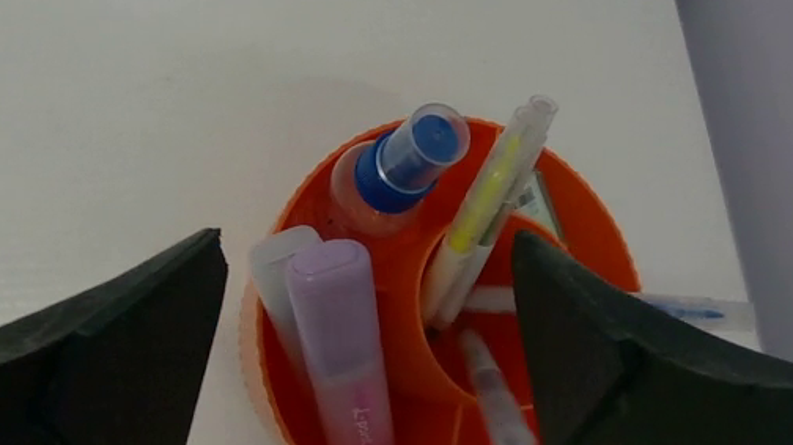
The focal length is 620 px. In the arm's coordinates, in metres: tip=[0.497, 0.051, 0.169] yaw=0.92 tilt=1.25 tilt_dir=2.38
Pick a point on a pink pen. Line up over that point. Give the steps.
Pink pen: at (329, 277)
Going straight down, the gripper lands at: (349, 260)
Error right in the picture: about -0.005 m
Error up in the picture: about -0.005 m
Picture right, in the arm's axes = (cos(yaw), sin(yaw)) = (cos(0.92), sin(0.92)) = (0.606, 0.796)
Picture up, in the arm's axes = (-sin(yaw), cos(yaw)) = (-0.796, 0.606)
Move = error right * picture right + error up * picture up = -0.005 * (0.606, 0.796) + (-0.005) * (-0.796, 0.606) = (0.001, -0.007) m
New position = tip + move = (0.497, 0.051) + (0.001, -0.007) = (0.498, 0.044) m
Length of the move = sqrt(0.001^2 + (-0.007)^2) = 0.007 m
Lined up to begin with (within 0.02 m)? 0.007 < 0.02, so yes
